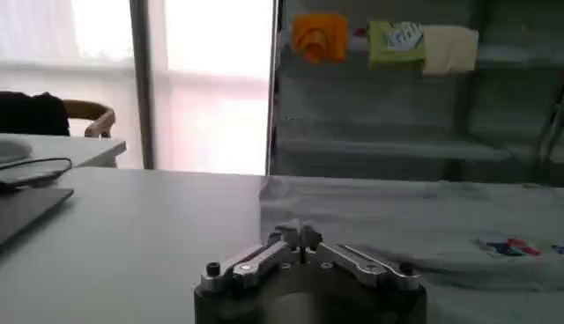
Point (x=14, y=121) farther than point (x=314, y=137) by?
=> 0.6 ft.
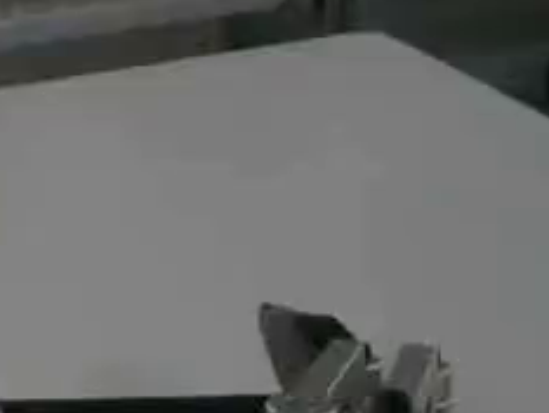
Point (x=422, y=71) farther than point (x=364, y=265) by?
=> 0.8 ft.
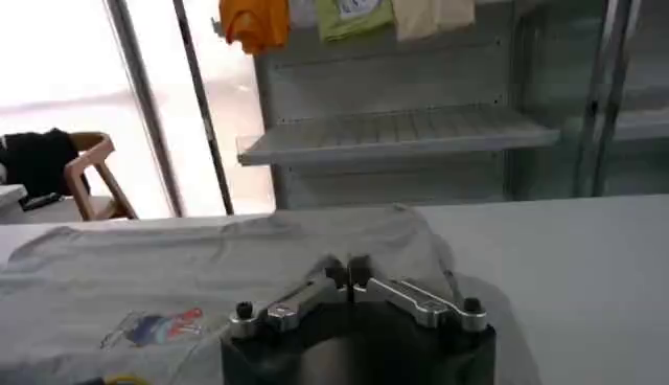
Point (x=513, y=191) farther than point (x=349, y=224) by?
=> 2.8 ft.
